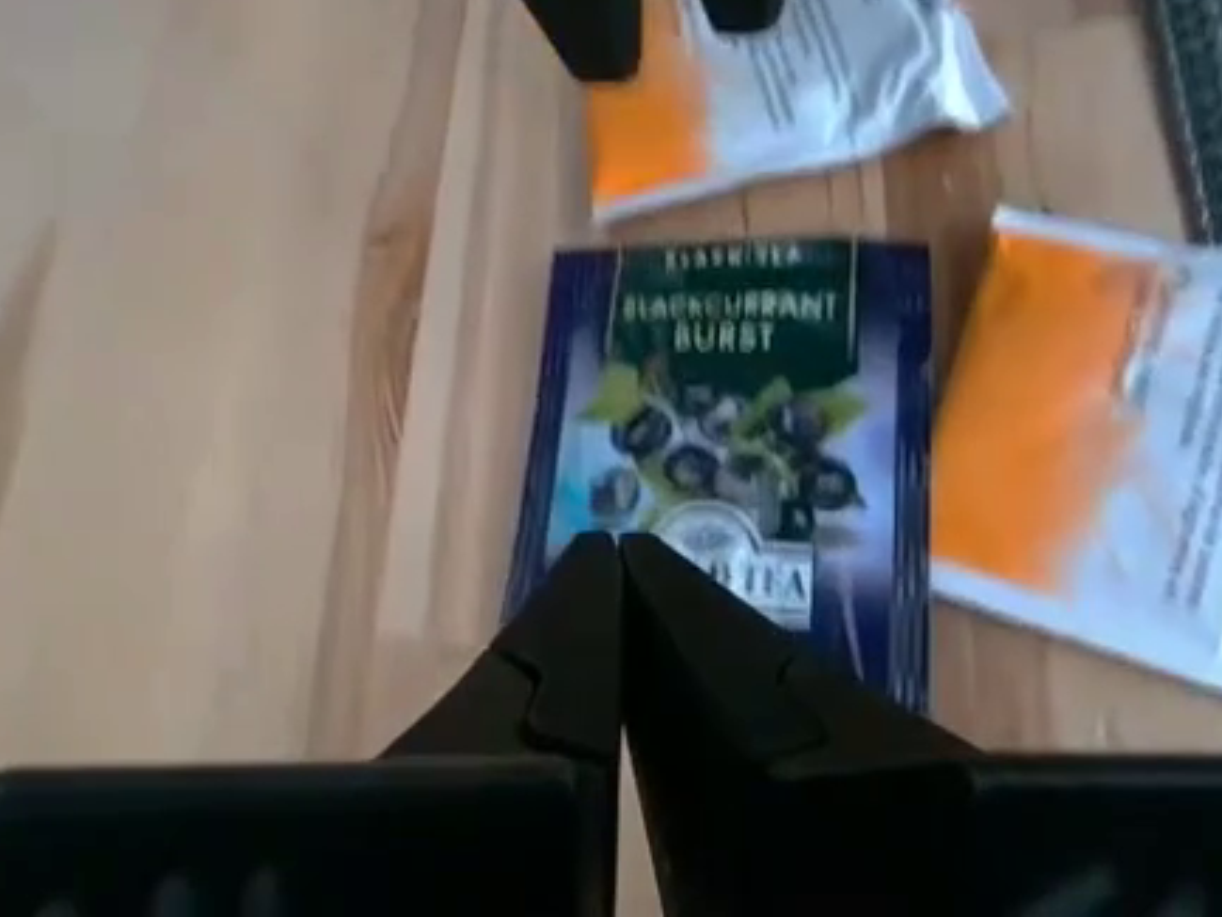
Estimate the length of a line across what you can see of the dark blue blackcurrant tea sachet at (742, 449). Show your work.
Physical span ≈ 6.5 cm
Edges: (534, 419), (928, 477)
Apparent span = √((928 − 534)² + (477 − 419)²) = 398 px
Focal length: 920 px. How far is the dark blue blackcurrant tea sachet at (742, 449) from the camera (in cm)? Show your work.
Distance from the camera = focal length × physical span / apparent span = 920 × 6.5 / 398 = 15.0 cm
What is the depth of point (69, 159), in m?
0.237
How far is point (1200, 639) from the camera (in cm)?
11.9
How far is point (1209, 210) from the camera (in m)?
0.143
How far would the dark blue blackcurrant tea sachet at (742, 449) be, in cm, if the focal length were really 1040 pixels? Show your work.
Distance from the camera = focal length × physical span / apparent span = 1040 × 6.5 / 398 = 17.0 cm
